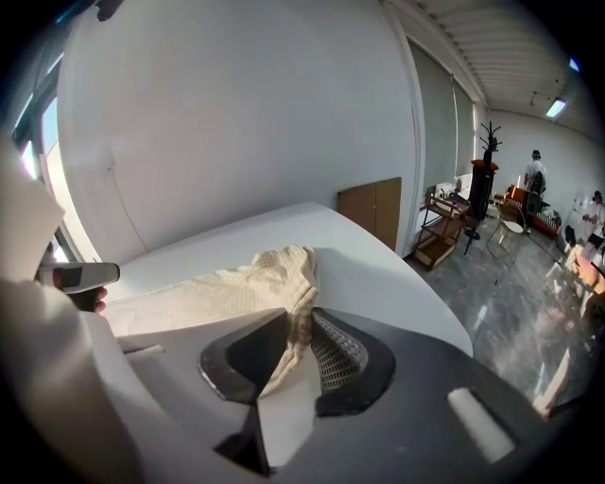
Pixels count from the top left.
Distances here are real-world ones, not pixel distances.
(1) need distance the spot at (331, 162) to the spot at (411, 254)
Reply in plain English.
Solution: Straight-line distance, the spot at (331, 162) to the spot at (411, 254): 61.5 in.
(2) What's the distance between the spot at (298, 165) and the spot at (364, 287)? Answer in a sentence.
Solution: Measured in 3D, the distance from the spot at (298, 165) to the spot at (364, 287) is 24.8 in.
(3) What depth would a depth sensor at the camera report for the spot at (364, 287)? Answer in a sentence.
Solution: The range from the camera to the spot at (364, 287) is 7.2 in.
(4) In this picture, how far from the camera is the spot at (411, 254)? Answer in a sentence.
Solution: The z-distance from the camera to the spot at (411, 254) is 59.0 in.
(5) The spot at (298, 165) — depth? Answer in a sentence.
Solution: The image puts the spot at (298, 165) at a depth of 25.3 in.
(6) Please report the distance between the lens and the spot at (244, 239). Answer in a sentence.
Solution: In this image, the depth of the spot at (244, 239) is roughly 15.2 in.
